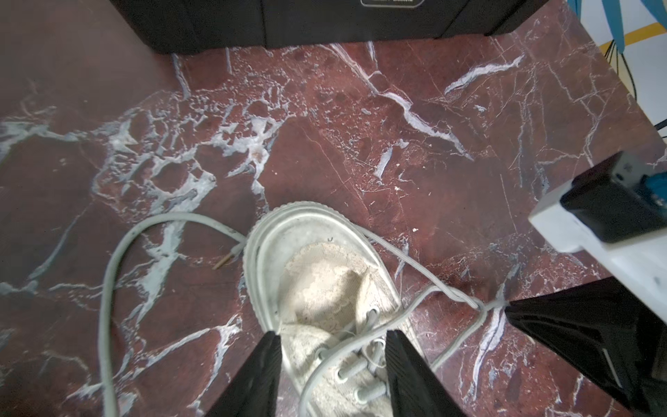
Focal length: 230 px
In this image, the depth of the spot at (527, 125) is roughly 27 cm.
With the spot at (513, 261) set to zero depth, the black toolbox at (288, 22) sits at -5 cm.
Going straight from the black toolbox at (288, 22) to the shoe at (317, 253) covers 18 cm.
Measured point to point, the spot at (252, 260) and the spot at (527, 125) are 32 cm apart.
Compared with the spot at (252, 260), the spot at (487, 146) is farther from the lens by 11 cm.
